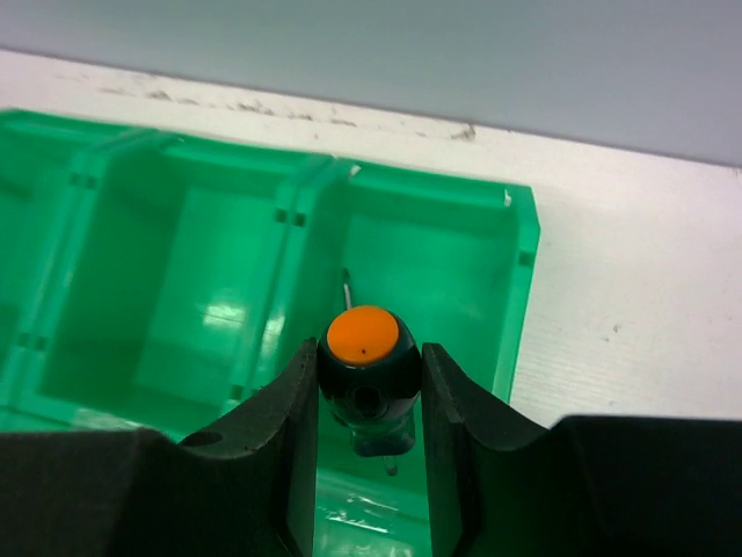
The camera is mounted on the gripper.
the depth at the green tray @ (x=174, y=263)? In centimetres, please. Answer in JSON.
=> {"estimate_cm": 30.7}
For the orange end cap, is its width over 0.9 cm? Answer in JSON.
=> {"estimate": true}
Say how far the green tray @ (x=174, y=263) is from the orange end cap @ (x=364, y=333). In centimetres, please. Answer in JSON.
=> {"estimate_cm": 22.1}
